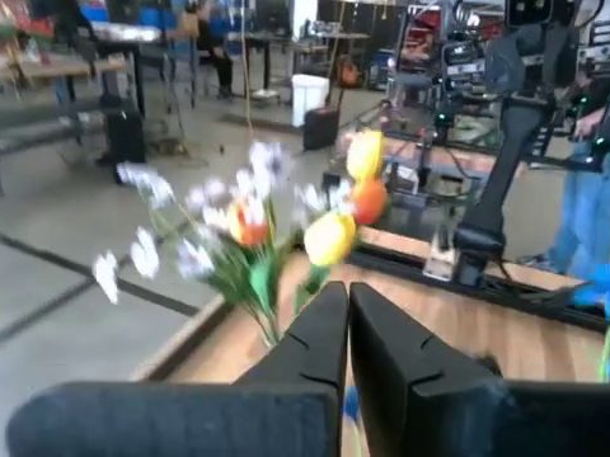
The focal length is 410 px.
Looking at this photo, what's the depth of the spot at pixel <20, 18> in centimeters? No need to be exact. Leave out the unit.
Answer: 335
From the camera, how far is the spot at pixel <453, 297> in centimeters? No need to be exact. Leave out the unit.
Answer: 78
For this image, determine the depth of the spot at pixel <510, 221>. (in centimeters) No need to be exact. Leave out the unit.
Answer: 317
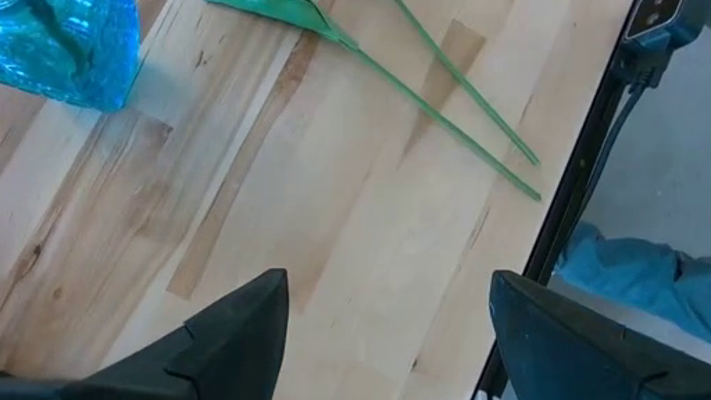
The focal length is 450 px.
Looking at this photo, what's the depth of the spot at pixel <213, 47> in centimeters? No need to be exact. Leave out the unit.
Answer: 31
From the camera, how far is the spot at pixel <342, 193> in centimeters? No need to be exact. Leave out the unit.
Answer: 32
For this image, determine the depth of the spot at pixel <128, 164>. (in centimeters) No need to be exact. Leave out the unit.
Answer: 29
